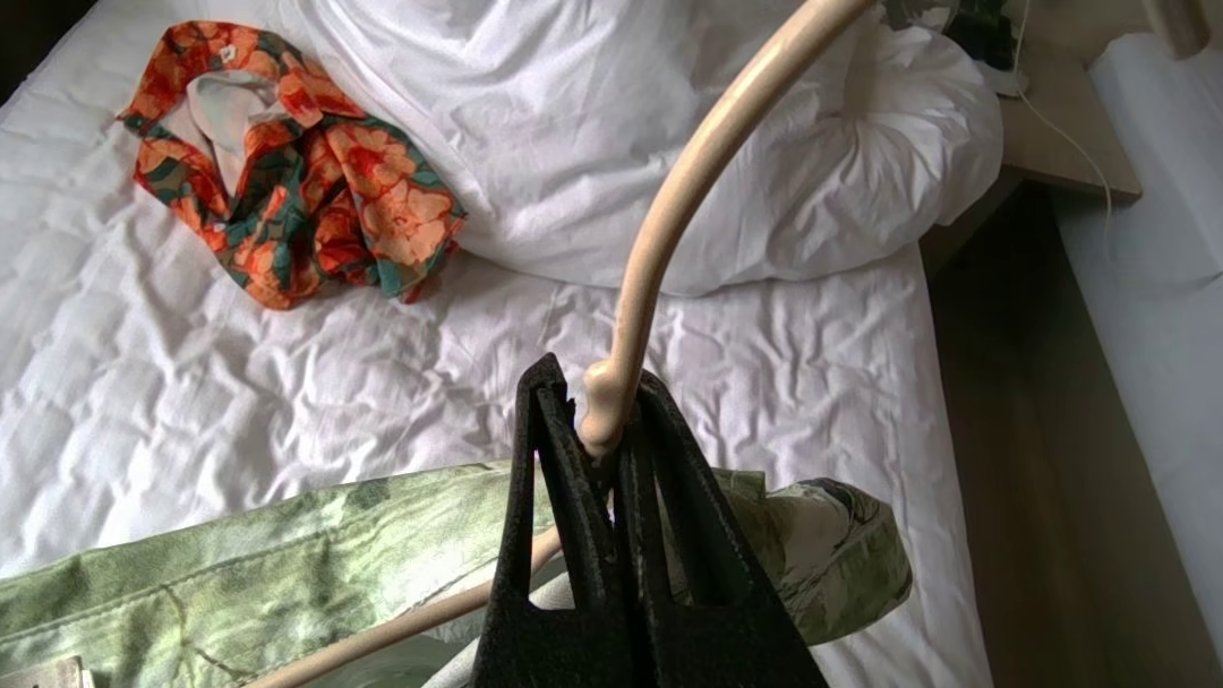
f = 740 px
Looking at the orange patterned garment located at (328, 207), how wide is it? 224 millimetres.
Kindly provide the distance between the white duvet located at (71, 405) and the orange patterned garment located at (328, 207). 307 millimetres.
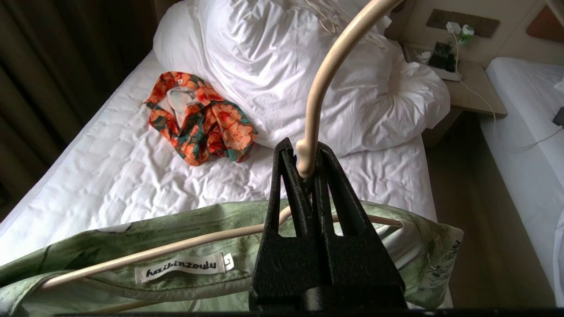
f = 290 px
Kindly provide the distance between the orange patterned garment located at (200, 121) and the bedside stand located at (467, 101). 1275 millimetres.
